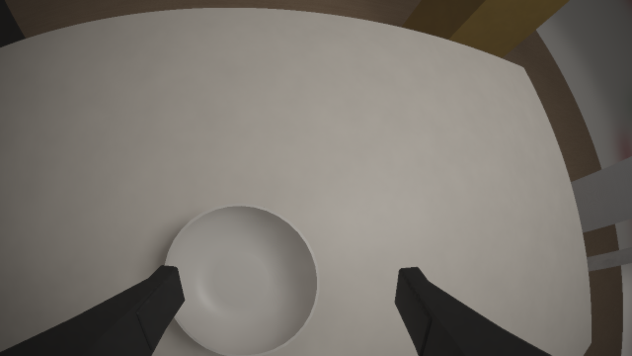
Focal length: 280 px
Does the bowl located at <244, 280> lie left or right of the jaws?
left
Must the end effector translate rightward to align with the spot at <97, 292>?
no
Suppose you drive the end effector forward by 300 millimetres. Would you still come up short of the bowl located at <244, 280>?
no
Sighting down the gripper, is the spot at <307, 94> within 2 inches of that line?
no
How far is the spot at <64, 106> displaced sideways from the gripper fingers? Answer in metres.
left: 0.355 metres
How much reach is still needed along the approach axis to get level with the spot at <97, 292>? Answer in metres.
0.126 metres
